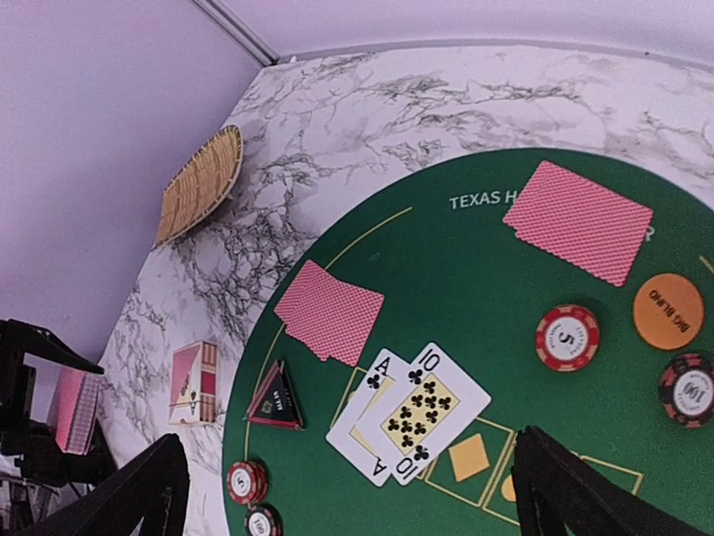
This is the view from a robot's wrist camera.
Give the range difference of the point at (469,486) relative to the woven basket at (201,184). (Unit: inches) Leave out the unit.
-14.1
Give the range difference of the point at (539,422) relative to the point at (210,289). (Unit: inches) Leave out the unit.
-10.0
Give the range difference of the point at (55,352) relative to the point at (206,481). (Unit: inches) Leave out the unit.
-4.3
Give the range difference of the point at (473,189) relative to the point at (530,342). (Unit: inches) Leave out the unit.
2.8
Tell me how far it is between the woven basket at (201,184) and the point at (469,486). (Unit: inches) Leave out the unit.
21.5
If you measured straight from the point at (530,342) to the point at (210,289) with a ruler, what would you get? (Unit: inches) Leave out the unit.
14.7
